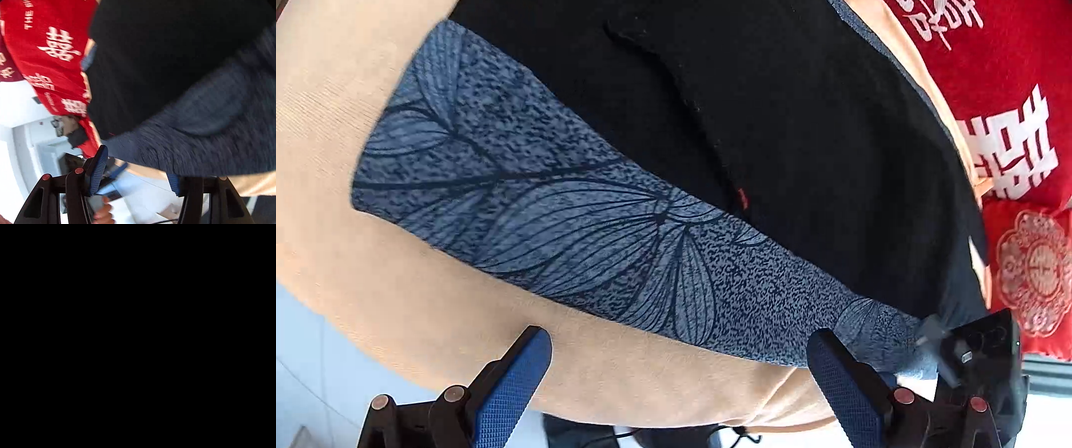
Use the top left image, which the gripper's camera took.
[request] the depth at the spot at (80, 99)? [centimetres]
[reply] roughly 92.3 cm
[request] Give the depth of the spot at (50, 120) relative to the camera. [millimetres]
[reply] roughly 2319 mm
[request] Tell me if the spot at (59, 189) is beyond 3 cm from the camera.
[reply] yes
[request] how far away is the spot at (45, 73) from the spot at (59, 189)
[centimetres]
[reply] roughly 73.5 cm
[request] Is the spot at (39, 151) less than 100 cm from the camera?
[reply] no
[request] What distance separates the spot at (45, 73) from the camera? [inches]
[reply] roughly 20.6 in
